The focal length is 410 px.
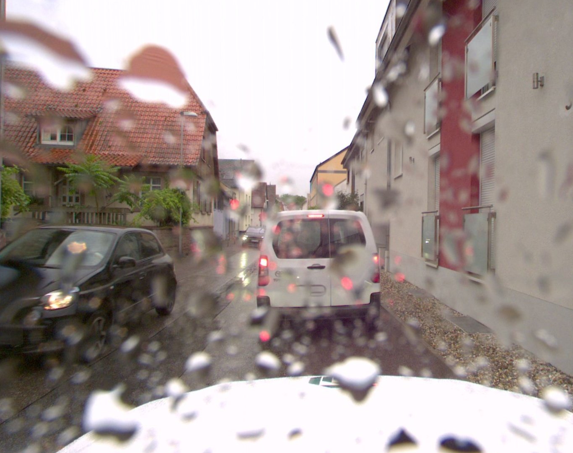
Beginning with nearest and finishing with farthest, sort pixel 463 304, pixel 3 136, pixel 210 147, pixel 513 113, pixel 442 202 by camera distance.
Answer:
pixel 513 113, pixel 463 304, pixel 442 202, pixel 3 136, pixel 210 147

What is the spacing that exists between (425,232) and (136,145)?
15844mm

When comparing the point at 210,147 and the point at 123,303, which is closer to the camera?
the point at 123,303

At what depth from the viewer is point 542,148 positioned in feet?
14.4

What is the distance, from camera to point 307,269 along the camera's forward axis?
5.56 m

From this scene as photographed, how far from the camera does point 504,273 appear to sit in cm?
530

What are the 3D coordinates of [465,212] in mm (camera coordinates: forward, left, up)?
(6693, -3119, 248)

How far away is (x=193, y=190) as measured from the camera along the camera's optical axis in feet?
68.9

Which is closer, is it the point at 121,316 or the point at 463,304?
the point at 121,316

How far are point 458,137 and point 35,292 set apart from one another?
673cm

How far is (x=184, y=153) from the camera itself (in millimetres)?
20333

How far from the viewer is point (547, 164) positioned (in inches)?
168

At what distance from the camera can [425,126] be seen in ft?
30.3

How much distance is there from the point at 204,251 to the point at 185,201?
568cm

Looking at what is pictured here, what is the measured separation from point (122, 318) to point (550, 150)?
18.0 ft

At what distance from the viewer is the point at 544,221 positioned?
4.32 m

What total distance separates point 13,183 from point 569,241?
11467 mm

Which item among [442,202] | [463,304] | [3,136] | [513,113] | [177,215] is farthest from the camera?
[177,215]

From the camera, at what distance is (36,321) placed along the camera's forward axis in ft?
15.8

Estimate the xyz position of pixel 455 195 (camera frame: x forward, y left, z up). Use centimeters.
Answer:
(715, -315, 57)

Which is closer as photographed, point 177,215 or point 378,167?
point 378,167

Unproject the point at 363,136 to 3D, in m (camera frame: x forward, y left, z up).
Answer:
(19.90, -3.93, 4.45)

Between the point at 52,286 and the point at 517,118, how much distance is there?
6068 mm
